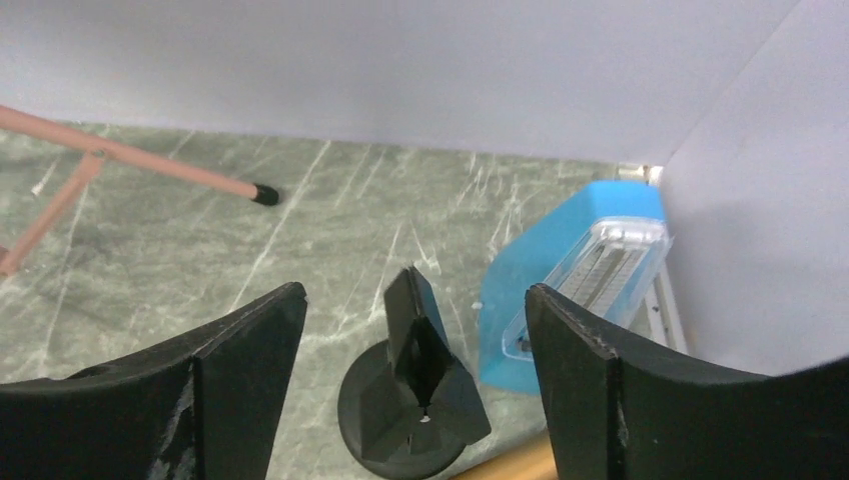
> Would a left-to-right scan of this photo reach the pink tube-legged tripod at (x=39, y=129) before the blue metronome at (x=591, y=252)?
Yes
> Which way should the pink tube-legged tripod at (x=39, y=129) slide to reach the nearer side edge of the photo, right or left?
Left
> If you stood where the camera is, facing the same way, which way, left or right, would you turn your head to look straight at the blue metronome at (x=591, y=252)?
Right
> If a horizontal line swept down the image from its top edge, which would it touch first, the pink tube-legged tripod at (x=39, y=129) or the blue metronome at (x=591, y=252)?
The pink tube-legged tripod
